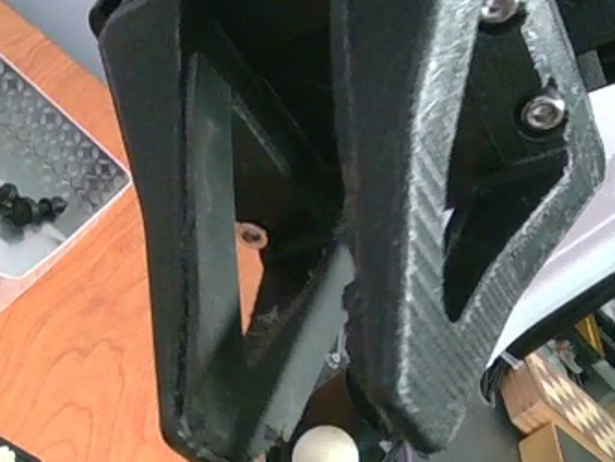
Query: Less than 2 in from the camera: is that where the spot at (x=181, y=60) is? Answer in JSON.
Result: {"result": false}
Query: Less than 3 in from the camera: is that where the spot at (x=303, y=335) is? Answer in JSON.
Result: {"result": false}
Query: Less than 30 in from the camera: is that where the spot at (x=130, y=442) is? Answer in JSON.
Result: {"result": true}
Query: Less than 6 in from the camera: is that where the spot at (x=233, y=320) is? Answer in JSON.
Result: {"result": true}
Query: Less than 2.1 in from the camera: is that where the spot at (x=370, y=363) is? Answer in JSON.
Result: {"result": false}
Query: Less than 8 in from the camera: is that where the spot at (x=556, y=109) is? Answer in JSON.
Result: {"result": true}
